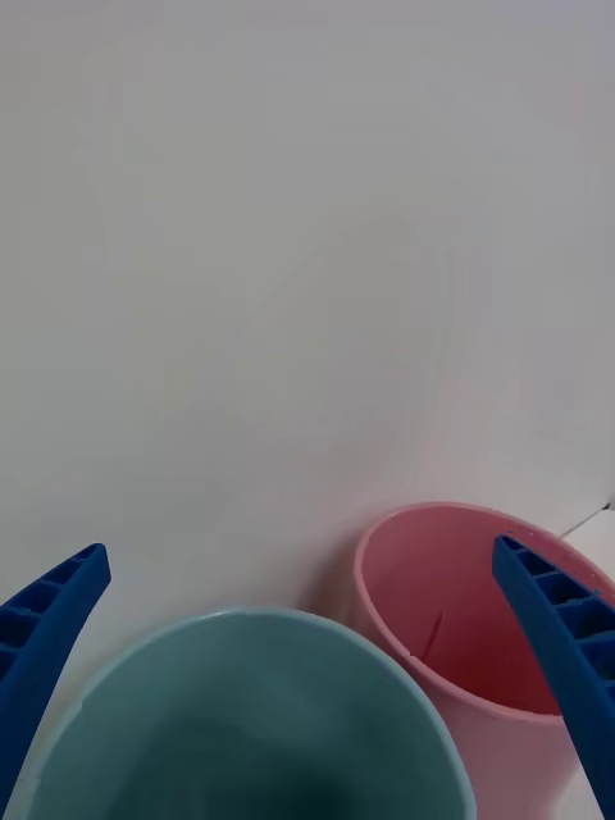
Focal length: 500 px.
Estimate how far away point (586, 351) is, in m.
0.49
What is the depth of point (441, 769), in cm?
20.9
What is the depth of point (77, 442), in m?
0.20
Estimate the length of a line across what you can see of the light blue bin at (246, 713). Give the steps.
Physical size ≈ 15.6 cm
Edge pixels: (68, 714), (437, 714)
Size in the image = 437 - 68 = 369 px
